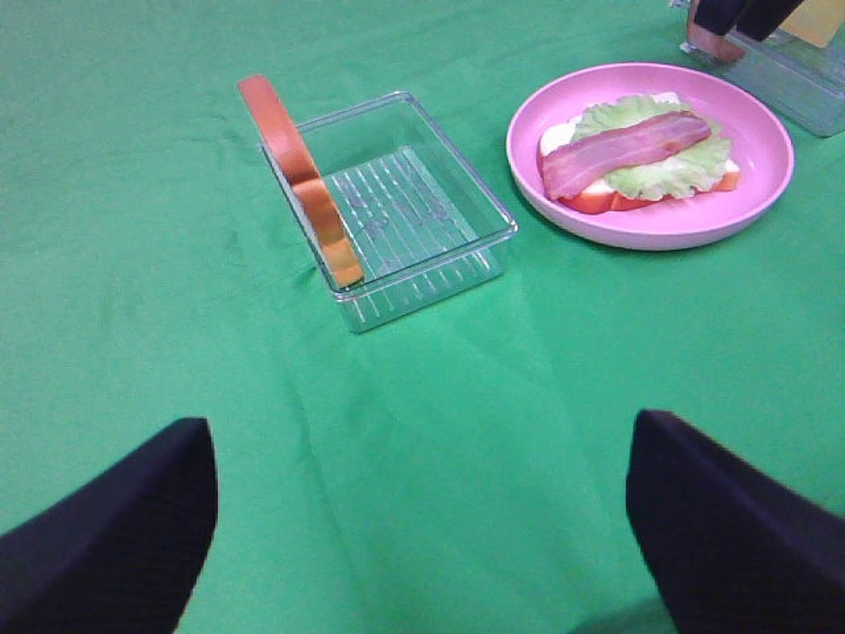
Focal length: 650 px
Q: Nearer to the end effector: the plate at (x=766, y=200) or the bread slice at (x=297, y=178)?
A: the bread slice
